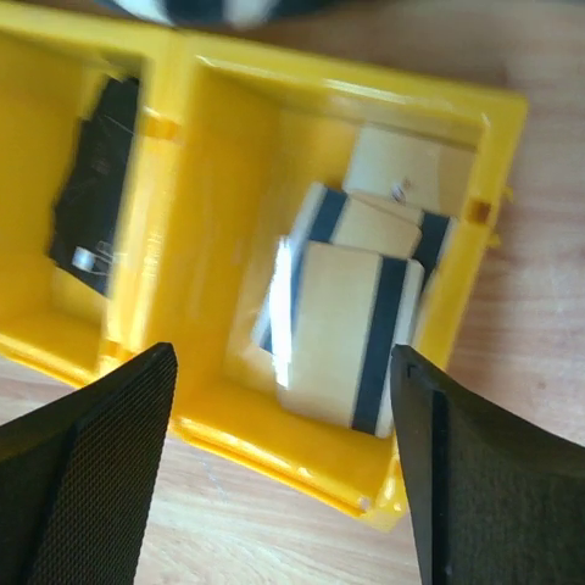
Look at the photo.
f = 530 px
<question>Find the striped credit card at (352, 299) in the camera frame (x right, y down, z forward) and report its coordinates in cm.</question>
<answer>(2.2, 0.4, 23.9)</answer>
